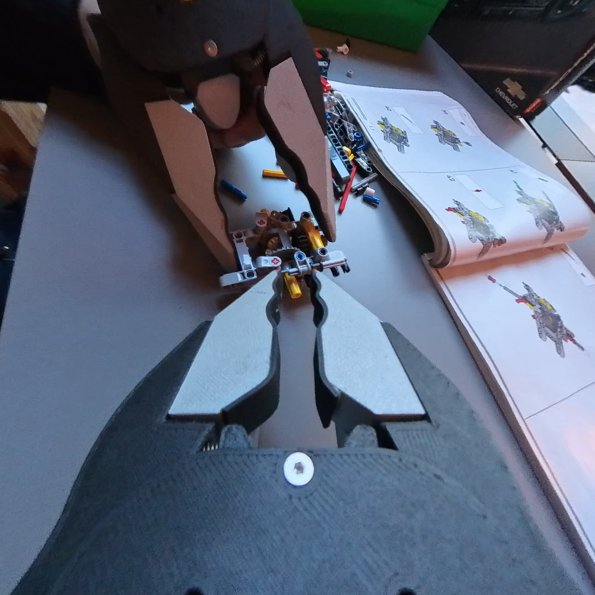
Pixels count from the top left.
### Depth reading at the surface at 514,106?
Around 37.2 centimetres.

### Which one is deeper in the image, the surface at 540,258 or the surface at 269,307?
The surface at 540,258.

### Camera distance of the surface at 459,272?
Around 21.9 centimetres.

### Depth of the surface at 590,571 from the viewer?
Around 14.8 centimetres.

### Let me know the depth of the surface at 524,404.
Around 17.9 centimetres.

